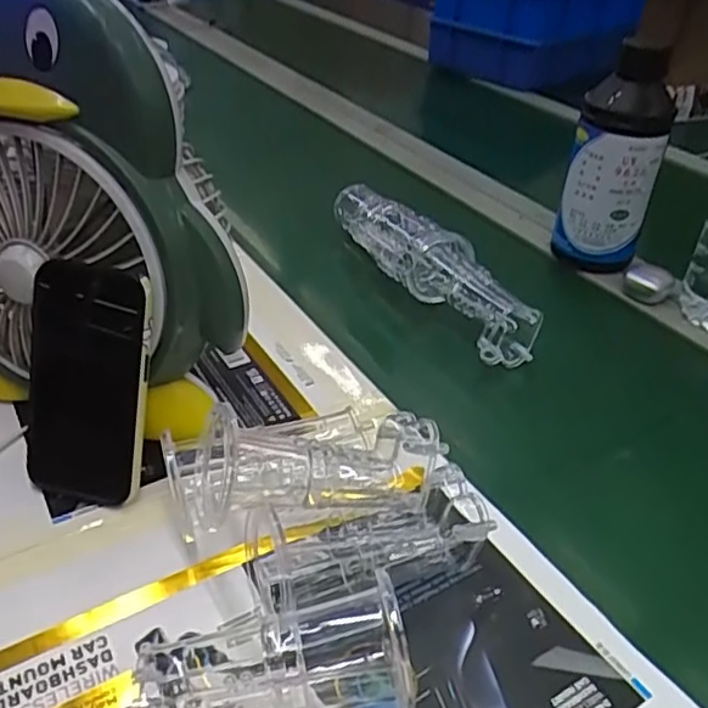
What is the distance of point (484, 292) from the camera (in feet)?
1.943

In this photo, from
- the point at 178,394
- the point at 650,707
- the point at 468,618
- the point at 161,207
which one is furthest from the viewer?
the point at 178,394

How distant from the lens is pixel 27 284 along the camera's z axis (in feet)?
1.446

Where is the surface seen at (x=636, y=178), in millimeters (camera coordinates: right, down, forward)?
(269, -167, 667)

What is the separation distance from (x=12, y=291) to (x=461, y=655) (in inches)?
13.84

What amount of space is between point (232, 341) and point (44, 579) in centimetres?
18.5

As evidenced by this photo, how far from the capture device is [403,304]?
707 mm

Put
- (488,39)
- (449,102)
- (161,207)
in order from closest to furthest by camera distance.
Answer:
(161,207) < (488,39) < (449,102)

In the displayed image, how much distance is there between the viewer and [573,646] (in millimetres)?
384

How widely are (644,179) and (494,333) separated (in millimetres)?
237

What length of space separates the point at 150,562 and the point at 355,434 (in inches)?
5.73

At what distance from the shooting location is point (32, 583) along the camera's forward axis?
0.411 m

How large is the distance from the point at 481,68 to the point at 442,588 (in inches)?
41.53

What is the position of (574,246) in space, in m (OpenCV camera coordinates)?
(0.226, -0.110, 0.717)

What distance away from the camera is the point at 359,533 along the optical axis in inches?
16.16

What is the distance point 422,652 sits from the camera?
0.382 meters

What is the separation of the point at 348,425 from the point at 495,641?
0.153 m

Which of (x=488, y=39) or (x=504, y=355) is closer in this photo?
(x=504, y=355)

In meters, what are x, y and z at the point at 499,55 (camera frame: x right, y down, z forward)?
(0.251, -0.516, 1.213)

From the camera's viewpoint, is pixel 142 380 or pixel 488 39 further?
pixel 488 39

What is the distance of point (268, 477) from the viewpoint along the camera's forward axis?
1.300 feet

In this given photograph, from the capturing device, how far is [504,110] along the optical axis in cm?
130.5
